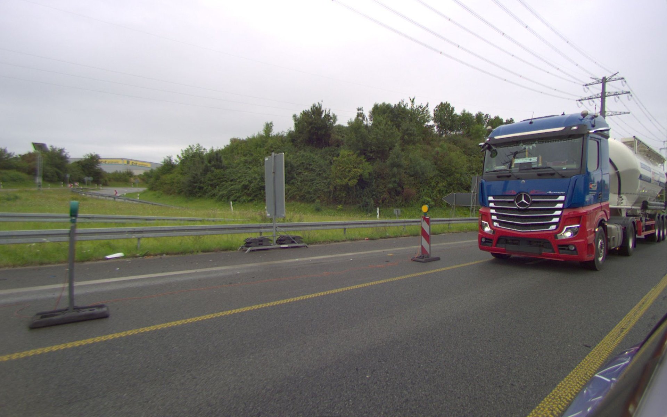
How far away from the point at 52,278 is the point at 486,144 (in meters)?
10.3

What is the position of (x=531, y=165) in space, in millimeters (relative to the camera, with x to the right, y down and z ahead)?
(5882, -1094, 10034)

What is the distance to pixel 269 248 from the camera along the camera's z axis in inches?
440

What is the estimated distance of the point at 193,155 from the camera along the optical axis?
5700cm

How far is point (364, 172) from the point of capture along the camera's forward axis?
4059 centimetres

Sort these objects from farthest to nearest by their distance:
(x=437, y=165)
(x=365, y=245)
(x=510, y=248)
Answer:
(x=437, y=165), (x=365, y=245), (x=510, y=248)

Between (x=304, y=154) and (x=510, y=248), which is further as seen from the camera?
(x=304, y=154)

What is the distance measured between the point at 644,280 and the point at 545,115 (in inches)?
162

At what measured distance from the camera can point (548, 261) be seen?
29.9 feet

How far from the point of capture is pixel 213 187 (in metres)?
47.2

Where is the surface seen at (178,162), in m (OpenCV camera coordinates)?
(-24.95, -6.71, 57.14)

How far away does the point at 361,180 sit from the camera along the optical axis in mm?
42216

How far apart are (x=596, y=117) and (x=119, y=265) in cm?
1163

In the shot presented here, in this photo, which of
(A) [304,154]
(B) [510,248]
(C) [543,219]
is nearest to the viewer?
(C) [543,219]

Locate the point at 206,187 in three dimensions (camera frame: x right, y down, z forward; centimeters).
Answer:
(-1687, -220, 4751)

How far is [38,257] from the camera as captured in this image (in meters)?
8.41

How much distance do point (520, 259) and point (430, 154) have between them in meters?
36.6

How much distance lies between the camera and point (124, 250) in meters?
9.64

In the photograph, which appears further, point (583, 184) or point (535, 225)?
point (535, 225)

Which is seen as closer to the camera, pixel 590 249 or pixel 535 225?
pixel 590 249

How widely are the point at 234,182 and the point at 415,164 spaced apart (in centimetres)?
2365

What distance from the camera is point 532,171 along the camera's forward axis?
8251 millimetres

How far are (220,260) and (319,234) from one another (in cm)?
608
